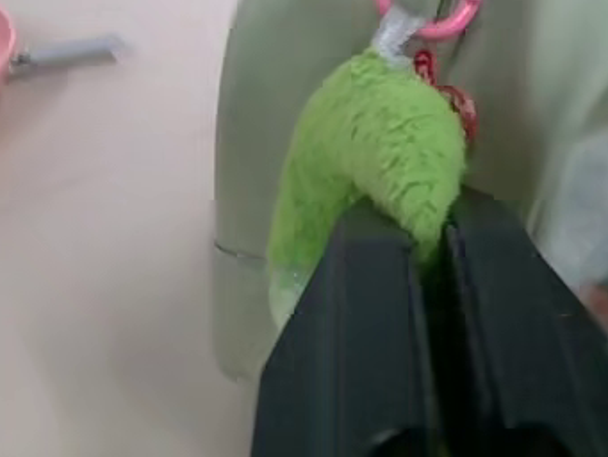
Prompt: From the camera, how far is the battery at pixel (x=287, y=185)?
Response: no battery in this image

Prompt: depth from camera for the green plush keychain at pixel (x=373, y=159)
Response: 0.085 m

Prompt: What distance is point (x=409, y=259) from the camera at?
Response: 0.071 m

